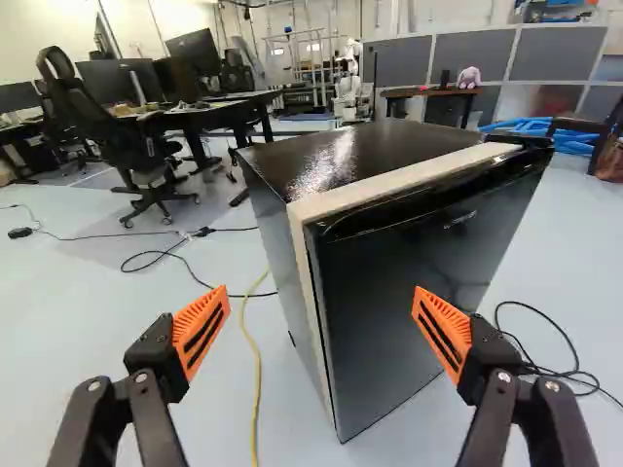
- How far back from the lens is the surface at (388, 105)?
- 285.4 cm
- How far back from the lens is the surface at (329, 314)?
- 32.8 cm
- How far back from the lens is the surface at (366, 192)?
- 30.5 cm
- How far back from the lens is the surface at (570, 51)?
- 232.9 cm
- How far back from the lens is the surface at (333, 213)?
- 27.6 cm
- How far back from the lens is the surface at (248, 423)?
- 76.4 cm
